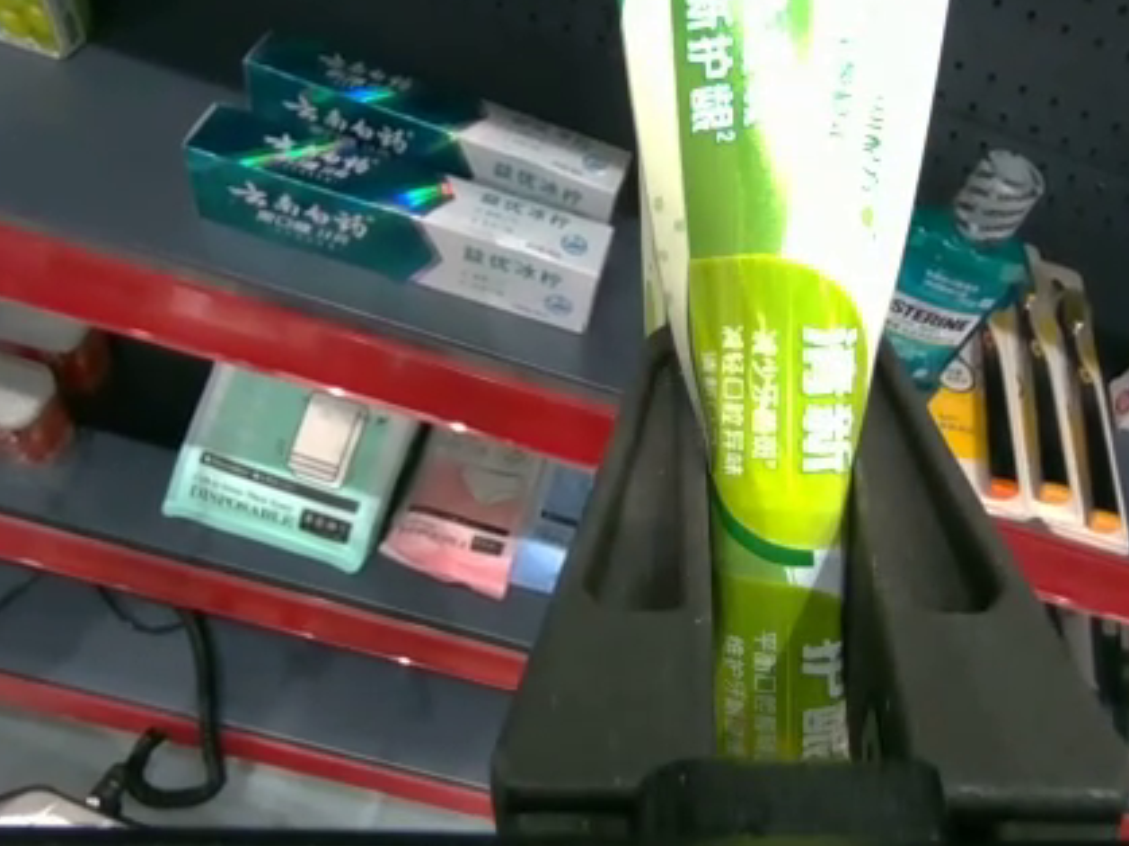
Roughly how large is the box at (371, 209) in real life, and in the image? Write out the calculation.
Real size ≈ 21.2 cm
Opposite edges: (186, 149), (596, 282)
Size in the image = √((596 − 186)² + (282 − 149)²) = 431 px
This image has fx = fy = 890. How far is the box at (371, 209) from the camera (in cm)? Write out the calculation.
Depth = focal length × real size ÷ size in the image = 890 × 21.2 ÷ 431 = 43.8 cm
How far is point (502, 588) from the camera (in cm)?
81.9
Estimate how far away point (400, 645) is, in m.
0.804
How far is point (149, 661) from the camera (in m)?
1.086
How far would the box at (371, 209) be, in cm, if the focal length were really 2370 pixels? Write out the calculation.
Depth = focal length × real size ÷ size in the image = 2370 × 21.2 ÷ 431 = 116.6 cm
